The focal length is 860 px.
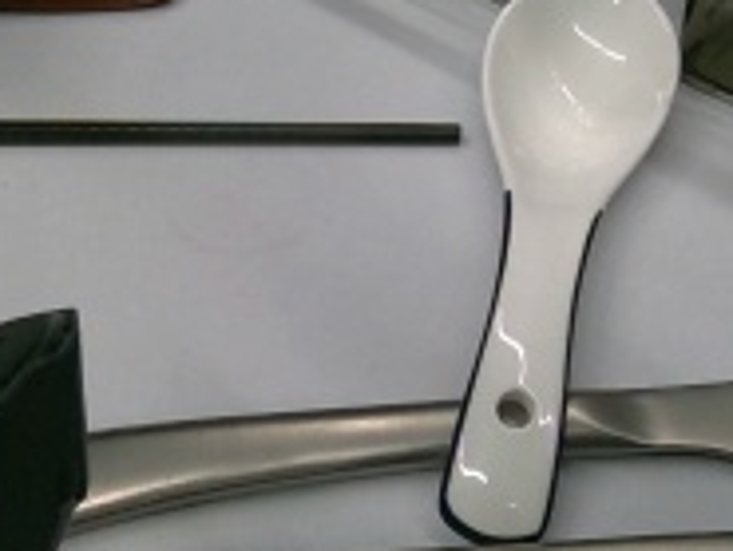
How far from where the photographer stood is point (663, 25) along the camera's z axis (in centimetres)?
19.3

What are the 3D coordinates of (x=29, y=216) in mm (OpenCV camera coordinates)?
(-76, -13, 192)

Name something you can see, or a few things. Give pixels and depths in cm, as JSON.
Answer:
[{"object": "white spoon", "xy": [560, 152], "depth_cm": 18.0}]

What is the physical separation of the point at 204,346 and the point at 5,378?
96 mm

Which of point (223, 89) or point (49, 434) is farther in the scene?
point (223, 89)

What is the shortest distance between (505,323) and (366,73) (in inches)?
3.74

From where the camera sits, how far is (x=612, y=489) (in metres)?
0.140

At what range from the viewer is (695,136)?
0.641ft

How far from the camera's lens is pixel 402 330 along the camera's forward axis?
16.4 centimetres

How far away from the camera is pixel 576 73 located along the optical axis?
192 millimetres

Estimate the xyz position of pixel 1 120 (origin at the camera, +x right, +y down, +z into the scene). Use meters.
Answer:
(-0.093, -0.039, 0.216)

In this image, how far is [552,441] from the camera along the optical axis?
136 mm

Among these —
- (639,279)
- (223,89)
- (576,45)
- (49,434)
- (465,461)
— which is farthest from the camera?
(223,89)

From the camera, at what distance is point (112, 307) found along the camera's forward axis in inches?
6.80

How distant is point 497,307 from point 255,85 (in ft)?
0.329

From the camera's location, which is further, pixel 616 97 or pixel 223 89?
pixel 223 89

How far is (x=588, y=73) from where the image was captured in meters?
0.192
